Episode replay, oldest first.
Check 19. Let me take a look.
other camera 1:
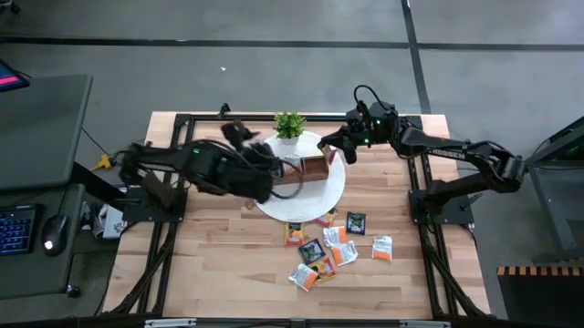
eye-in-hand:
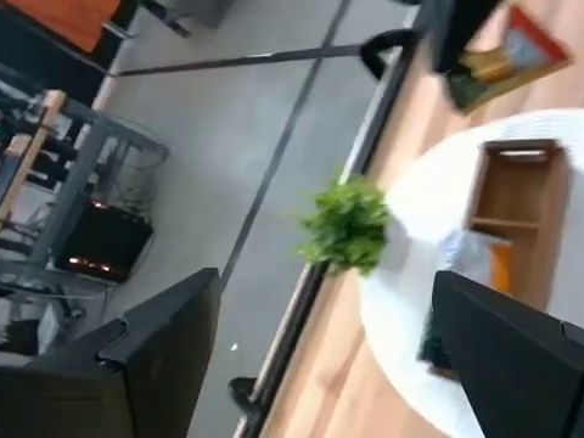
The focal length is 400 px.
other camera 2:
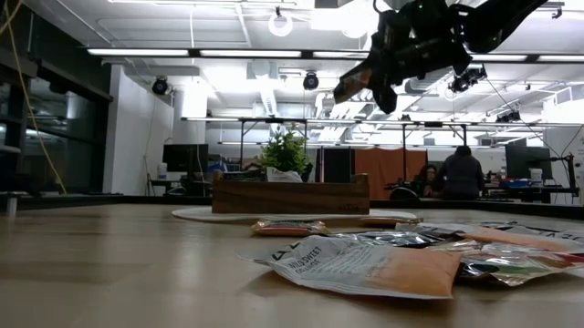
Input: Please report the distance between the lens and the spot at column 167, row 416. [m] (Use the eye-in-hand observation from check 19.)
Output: 0.07
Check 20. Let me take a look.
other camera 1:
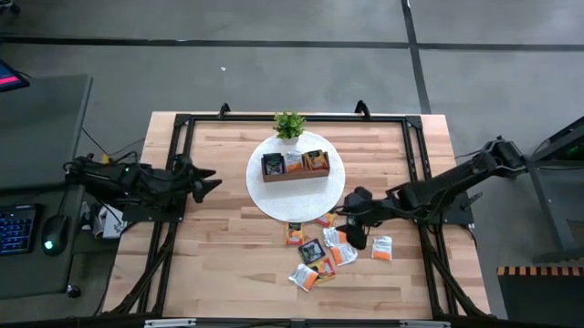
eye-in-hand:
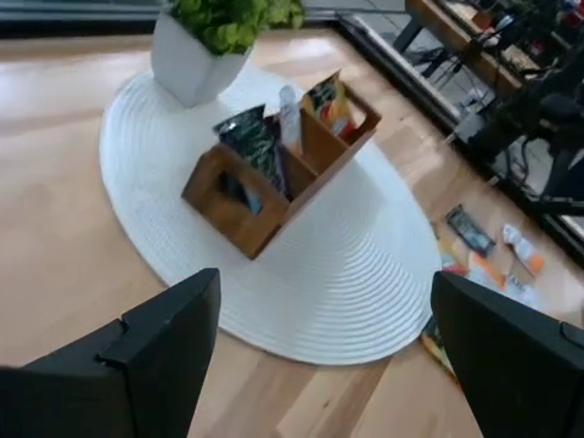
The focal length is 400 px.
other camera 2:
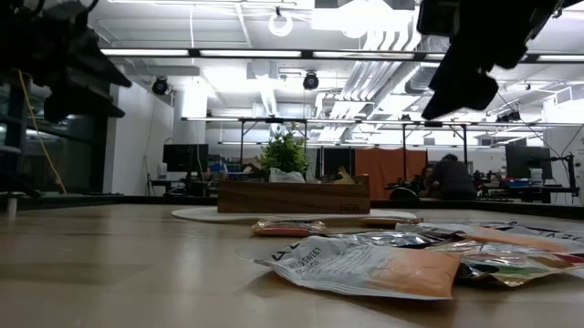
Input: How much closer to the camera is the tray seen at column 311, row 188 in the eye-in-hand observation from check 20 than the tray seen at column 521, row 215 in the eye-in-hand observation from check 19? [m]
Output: 0.07
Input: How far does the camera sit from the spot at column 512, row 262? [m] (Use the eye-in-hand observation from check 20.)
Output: 0.56
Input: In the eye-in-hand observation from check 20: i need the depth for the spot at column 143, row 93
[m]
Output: 0.37
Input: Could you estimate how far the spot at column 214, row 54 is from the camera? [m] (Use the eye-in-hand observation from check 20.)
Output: 0.34
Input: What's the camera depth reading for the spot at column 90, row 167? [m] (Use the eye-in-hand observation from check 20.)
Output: 0.30
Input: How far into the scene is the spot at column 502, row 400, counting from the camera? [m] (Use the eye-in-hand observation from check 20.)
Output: 0.08
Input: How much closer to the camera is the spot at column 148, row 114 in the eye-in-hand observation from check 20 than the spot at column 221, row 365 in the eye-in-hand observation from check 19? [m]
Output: 1.58
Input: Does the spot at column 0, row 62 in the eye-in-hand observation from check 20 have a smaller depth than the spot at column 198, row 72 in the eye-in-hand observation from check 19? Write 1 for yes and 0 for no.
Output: 1
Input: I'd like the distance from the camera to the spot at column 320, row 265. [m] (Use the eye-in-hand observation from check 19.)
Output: 0.57
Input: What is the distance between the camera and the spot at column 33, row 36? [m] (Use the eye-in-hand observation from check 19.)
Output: 3.95
